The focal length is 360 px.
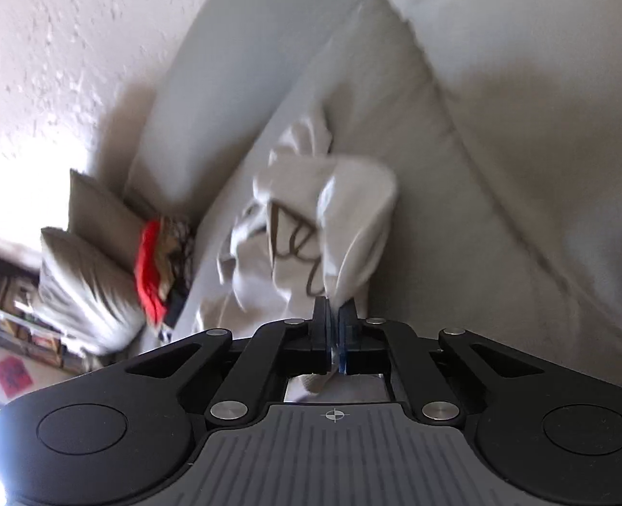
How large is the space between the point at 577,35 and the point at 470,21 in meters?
0.102

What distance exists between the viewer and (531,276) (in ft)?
0.518

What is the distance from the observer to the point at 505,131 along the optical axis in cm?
18.3

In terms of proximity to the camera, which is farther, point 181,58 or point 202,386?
point 181,58

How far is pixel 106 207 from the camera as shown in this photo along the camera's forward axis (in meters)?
0.943

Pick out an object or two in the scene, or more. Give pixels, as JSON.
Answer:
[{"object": "sweatshirt", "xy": [293, 230]}]

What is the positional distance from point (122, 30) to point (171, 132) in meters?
0.288

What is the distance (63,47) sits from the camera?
0.633m

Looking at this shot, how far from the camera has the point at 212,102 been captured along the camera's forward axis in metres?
0.680

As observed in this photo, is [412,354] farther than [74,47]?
No

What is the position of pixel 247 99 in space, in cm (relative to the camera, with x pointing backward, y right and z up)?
(-65.1, -12.8, 29.7)

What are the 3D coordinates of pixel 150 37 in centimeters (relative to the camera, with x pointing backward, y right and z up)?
(-65.8, -38.2, 48.5)

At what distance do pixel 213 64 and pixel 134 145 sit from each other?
44.7 cm

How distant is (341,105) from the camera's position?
0.398 metres

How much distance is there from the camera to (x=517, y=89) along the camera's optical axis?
0.167m

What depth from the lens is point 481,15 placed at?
0.596 feet

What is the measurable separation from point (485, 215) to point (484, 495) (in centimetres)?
18.5

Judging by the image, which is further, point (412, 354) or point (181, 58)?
point (181, 58)
